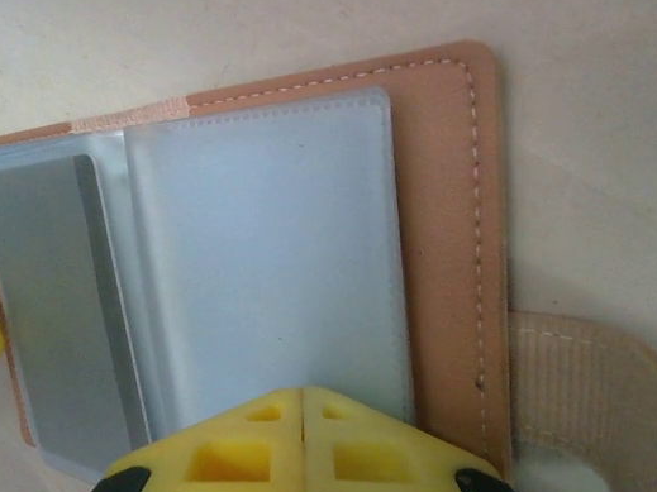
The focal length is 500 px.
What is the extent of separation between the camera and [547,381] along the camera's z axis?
0.255 feet

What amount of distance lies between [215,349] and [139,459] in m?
0.039

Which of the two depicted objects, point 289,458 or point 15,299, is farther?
point 15,299

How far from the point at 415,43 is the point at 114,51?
0.074 m

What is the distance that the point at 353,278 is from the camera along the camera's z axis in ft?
0.280

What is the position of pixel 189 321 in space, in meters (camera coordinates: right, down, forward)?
(-0.030, 0.016, 0.107)

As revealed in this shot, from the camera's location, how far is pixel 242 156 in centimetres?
9.2

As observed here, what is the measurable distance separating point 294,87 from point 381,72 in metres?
0.017

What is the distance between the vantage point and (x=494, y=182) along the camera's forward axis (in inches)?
2.98

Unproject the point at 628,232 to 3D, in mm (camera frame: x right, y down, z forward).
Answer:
(42, -2, 72)

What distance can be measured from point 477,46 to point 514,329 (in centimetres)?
4.3

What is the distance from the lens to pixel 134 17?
0.109m

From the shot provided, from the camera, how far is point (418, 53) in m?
0.079

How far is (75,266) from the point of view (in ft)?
0.397

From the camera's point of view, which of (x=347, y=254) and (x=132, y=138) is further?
(x=132, y=138)

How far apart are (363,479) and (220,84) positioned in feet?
0.256

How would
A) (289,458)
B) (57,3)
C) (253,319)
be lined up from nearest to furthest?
1. (289,458)
2. (253,319)
3. (57,3)

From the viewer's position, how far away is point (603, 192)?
0.237 feet

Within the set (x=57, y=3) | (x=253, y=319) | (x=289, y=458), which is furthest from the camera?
(x=57, y=3)

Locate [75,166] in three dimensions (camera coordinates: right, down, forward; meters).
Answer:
(-0.060, -0.019, 0.113)

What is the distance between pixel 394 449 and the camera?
72 millimetres

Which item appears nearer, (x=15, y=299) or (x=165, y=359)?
(x=165, y=359)
